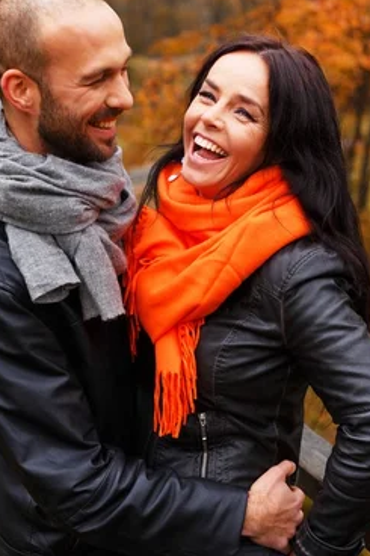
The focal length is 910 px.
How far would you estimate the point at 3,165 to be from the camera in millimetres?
1617

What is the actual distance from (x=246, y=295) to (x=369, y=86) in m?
6.44

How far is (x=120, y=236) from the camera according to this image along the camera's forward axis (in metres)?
1.82

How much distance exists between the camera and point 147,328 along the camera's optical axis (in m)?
1.75

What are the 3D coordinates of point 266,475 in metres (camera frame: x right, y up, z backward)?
(0.15, -0.37, -1.70)

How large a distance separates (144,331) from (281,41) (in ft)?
2.10

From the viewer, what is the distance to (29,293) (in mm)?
1583

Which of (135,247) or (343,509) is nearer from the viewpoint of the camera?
(343,509)

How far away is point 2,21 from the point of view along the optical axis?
1659 mm

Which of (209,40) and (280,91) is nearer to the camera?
(280,91)

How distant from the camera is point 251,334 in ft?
5.41

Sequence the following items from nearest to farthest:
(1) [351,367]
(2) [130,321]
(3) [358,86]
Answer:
1. (1) [351,367]
2. (2) [130,321]
3. (3) [358,86]

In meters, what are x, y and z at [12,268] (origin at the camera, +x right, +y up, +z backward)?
(-0.30, 0.02, -1.60)

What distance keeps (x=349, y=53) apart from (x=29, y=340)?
512cm

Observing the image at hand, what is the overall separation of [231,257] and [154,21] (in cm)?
2511

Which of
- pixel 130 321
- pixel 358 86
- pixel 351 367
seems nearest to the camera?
pixel 351 367

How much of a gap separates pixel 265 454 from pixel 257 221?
17.7 inches

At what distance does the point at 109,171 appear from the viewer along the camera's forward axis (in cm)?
174

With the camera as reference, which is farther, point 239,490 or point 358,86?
point 358,86

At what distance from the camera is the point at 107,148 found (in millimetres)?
1737

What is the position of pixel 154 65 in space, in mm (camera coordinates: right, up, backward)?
(-275, 1933, -8416)

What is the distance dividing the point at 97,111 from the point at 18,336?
436mm

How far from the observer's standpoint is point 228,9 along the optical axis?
68.7 ft
